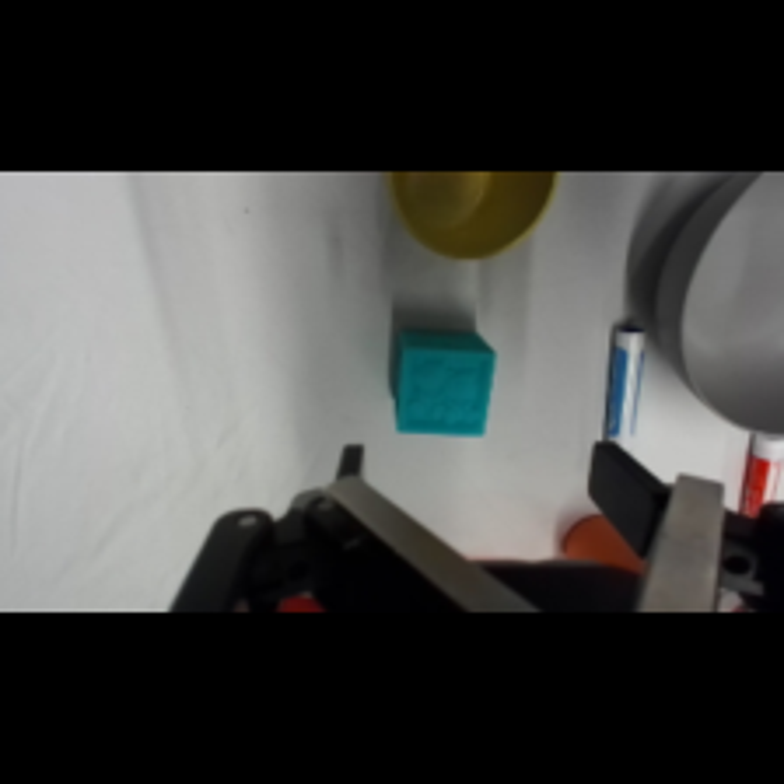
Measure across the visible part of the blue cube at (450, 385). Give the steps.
Physical span: about 5.8 cm
Edges: (397, 385), (491, 385)
Span in the image = 491 - 397 = 94 px
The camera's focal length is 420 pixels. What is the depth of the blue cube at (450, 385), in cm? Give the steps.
Depth = focal length * physical span / span in the image = 420 * 5.8 / 94 = 25.9 cm
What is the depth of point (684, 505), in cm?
9.7
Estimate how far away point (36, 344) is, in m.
0.287
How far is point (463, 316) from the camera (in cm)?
29.3
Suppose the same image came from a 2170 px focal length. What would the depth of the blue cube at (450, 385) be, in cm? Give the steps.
Depth = focal length * physical span / span in the image = 2170 * 5.8 / 94 = 133.9 cm
